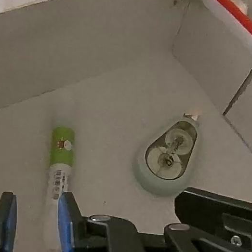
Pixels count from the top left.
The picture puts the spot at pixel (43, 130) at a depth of 0.31 metres.
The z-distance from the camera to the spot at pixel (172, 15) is 0.36 metres.
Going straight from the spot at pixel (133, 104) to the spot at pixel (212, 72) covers 0.09 metres.
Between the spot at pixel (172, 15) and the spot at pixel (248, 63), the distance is 0.09 metres.
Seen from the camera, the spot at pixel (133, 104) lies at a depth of 0.35 metres.
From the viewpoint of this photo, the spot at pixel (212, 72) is 0.36 metres away.
